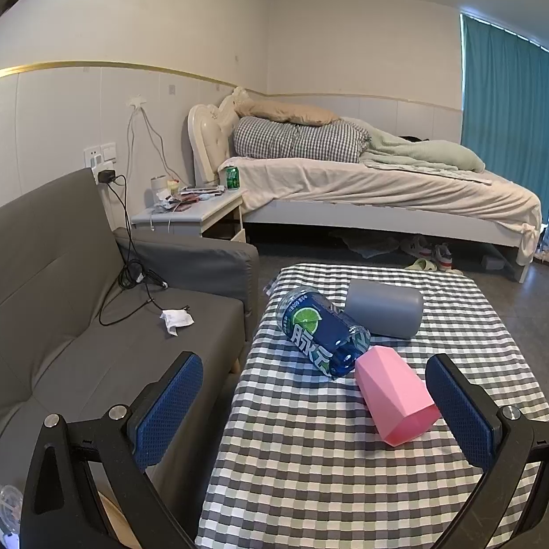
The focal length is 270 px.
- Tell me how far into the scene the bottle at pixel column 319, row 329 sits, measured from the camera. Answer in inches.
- 11.5 inches
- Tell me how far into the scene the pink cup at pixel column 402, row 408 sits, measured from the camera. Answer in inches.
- 7.9 inches
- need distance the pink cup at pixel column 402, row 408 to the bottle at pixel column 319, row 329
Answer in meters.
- 0.127 meters
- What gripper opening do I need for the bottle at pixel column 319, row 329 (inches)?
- 2.6 inches
